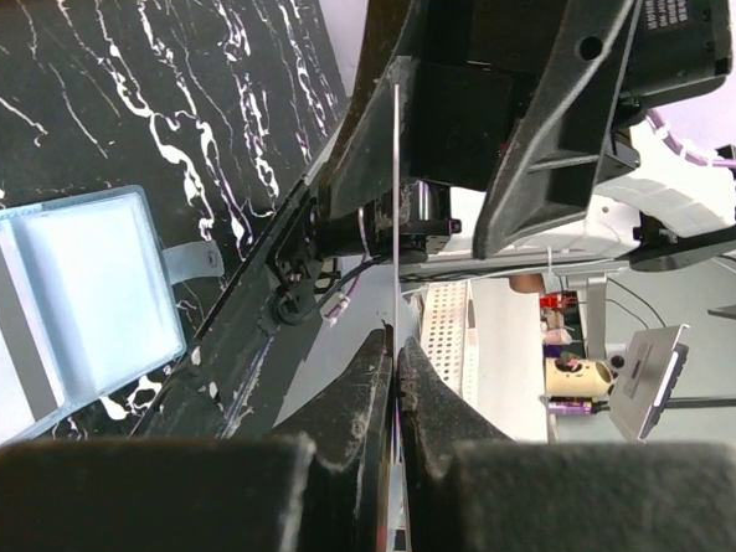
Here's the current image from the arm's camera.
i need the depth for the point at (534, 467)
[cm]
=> 3.2
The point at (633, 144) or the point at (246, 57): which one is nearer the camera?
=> point at (633, 144)
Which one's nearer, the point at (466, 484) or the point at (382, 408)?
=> point at (466, 484)
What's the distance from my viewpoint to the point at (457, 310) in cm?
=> 99.0
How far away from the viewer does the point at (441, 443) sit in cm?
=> 7.3
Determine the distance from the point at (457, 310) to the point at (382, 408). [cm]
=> 91.5
